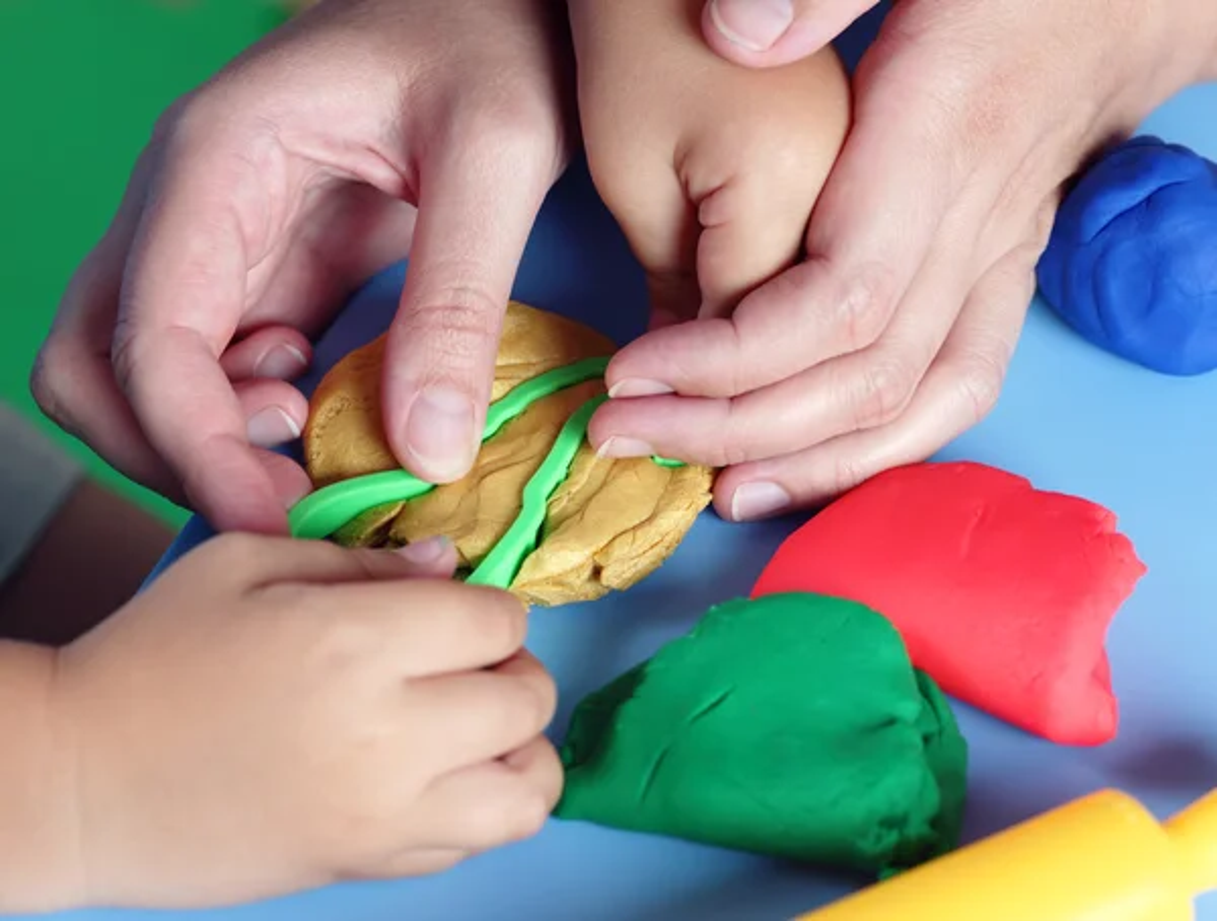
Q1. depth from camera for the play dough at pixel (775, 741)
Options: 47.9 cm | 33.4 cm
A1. 33.4 cm

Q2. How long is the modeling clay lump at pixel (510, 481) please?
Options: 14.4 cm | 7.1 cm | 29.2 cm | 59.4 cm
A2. 7.1 cm

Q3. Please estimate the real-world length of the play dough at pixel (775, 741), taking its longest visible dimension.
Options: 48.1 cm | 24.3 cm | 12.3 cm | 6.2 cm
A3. 6.2 cm

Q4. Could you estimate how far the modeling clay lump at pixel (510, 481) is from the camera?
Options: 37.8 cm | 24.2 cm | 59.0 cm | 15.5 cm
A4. 37.8 cm

